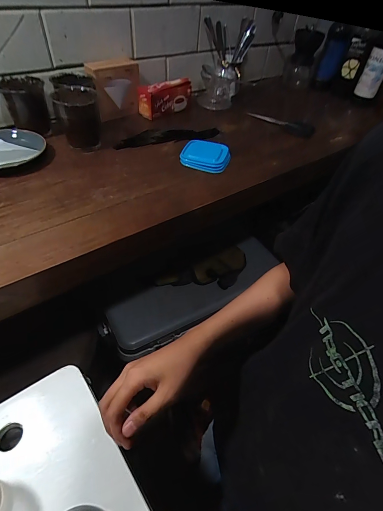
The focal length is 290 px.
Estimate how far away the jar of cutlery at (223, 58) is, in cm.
79.3
